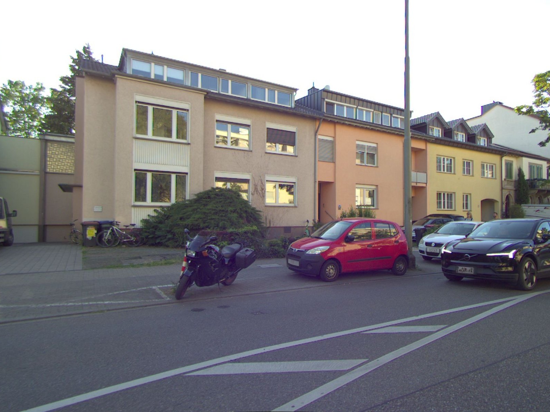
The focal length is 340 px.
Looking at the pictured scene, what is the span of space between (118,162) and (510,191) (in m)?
36.7

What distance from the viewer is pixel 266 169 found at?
20.5 meters

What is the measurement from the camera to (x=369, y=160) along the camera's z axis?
25431 millimetres

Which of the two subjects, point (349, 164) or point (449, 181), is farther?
point (449, 181)

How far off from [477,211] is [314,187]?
73.2 ft

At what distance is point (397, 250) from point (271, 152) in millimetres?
12774

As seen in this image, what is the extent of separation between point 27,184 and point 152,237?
1460cm

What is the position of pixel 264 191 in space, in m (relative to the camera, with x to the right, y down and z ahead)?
(-0.65, -0.87, 20.52)

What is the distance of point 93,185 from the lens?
52.4 feet

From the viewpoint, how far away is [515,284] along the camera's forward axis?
24.8 ft

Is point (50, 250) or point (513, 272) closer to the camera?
point (513, 272)

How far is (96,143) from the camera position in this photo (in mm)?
16060

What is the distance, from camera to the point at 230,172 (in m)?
19.4

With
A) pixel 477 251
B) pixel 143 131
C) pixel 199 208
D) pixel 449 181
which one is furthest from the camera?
pixel 449 181

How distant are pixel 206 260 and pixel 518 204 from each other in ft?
120

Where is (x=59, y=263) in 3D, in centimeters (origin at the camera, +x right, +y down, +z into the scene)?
(-624, 159, 985)

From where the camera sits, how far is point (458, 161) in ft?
98.6

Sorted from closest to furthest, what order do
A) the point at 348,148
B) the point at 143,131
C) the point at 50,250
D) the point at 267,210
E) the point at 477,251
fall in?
the point at 477,251, the point at 50,250, the point at 143,131, the point at 267,210, the point at 348,148

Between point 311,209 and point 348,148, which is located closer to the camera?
point 311,209

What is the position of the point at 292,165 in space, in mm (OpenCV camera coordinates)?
(1119, -2481, 21460)

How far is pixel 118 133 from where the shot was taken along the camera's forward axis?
51.2ft

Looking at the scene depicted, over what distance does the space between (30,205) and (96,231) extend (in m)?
13.4

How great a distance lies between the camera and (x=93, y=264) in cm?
959
